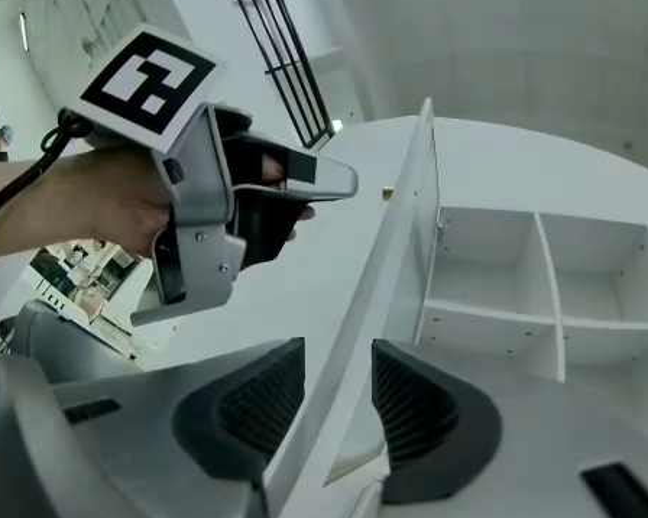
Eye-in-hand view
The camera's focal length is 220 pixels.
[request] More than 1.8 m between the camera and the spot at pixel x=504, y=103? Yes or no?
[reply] Yes.
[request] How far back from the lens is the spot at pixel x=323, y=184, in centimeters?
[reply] Around 14.9 cm.
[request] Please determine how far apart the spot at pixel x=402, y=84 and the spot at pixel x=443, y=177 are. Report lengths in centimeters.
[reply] Around 419.6 cm.
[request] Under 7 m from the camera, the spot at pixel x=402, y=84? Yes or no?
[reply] Yes.
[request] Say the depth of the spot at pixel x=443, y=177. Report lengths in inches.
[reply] Around 41.2 in.
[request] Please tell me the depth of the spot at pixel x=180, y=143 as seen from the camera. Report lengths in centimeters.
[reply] Around 10.2 cm.
